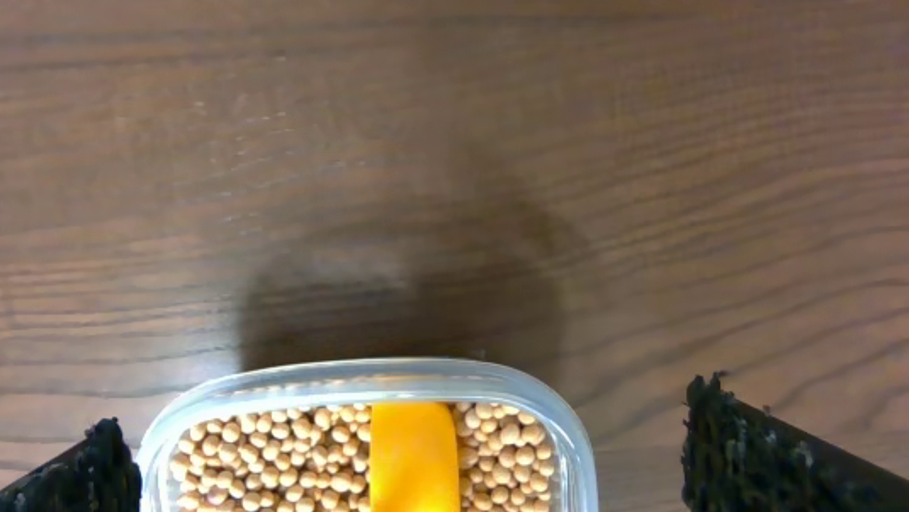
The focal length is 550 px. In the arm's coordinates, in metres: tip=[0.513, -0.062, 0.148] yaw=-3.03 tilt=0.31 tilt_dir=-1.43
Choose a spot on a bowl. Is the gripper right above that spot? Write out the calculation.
Bowl: at (440, 380)
Where the gripper would land: (394, 295)
Error right in the image ≈ 0.016 m
Error up in the image ≈ -0.015 m
Image right, in the arm's axes = (cos(yaw), sin(yaw)) = (cos(-3.03), sin(-3.03)) = (-0.994, -0.111)
Image up, in the arm's axes = (-sin(yaw), cos(yaw)) = (0.111, -0.994)
Move = error right × image right + error up × image up = 0.016 × (-0.994, -0.111) + (-0.015) × (0.111, -0.994) = (-0.018, 0.013) m
Goal = tip + move = (0.513, -0.062) + (-0.018, 0.013) = (0.495, -0.049) m
Length of the move = √((-0.018)² + 0.013²) = 0.022 m
Lined up (within 0.02 m)? 0.022 ≥ 0.02, so no
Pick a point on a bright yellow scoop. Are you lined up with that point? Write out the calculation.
Bright yellow scoop: at (415, 448)
Where the gripper would land: (394, 295)
Error right in the image ≈ 0.008 m
Error up in the image ≈ -0.040 m
Image right, in the arm's axes = (cos(yaw), sin(yaw)) = (cos(-3.03), sin(-3.03)) = (-0.994, -0.111)
Image up, in the arm's axes = (-sin(yaw), cos(yaw)) = (0.111, -0.994)
Move = error right × image right + error up × image up = 0.008 × (-0.994, -0.111) + (-0.040) × (0.111, -0.994) = (-0.012, 0.039) m
Goal = tip + move = (0.513, -0.062) + (-0.012, 0.039) = (0.501, -0.023) m
Length of the move = √((-0.012)² + 0.039²) = 0.041 m
Lined up (within 0.02 m)? 0.041 ≥ 0.02, so no
